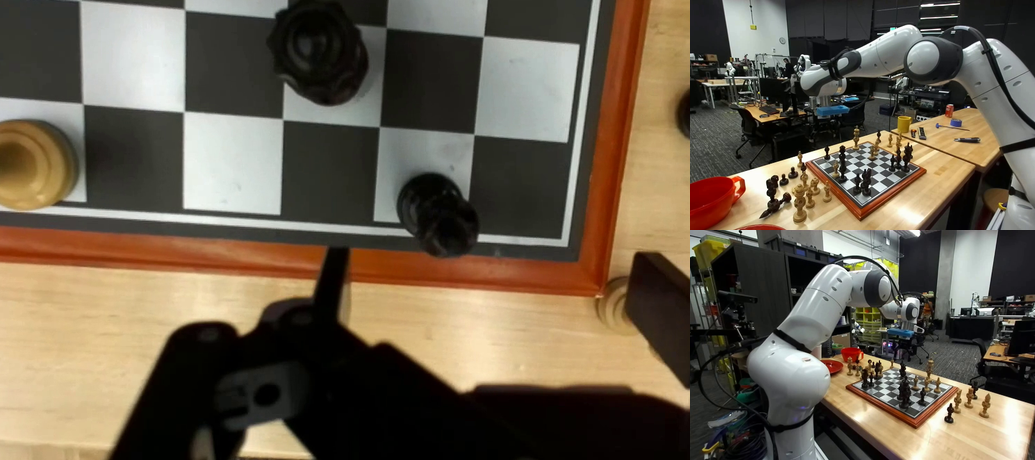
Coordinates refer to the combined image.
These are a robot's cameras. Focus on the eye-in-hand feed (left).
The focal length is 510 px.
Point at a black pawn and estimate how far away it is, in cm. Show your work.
Pixel: (438, 215)
Edge pixels: (413, 236), (463, 196)
Size in the image = sqrt((463 - 413)**2 + (236 - 196)**2) = 64 px
True size ~ 2.3 cm
Depth = focal length * true size / size in the image = 510 * 2.3 / 64 = 18.3 cm
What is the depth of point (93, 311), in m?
0.242
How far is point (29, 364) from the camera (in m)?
0.245
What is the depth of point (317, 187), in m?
0.218
